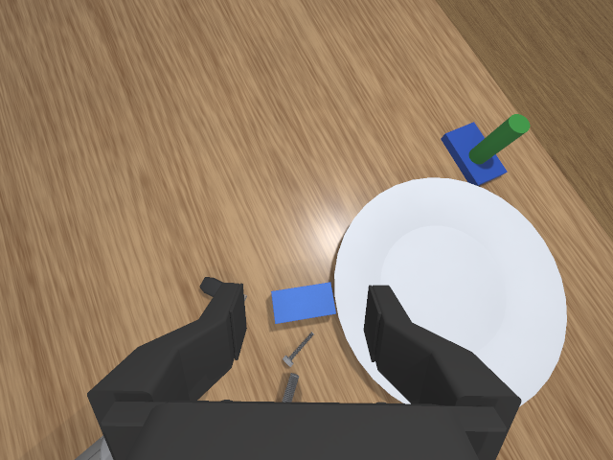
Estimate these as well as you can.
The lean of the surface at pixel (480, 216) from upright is 74°.
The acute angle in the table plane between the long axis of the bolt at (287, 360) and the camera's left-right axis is 46°.
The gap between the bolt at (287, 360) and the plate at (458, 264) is 26 millimeters.
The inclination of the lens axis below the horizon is 75°.
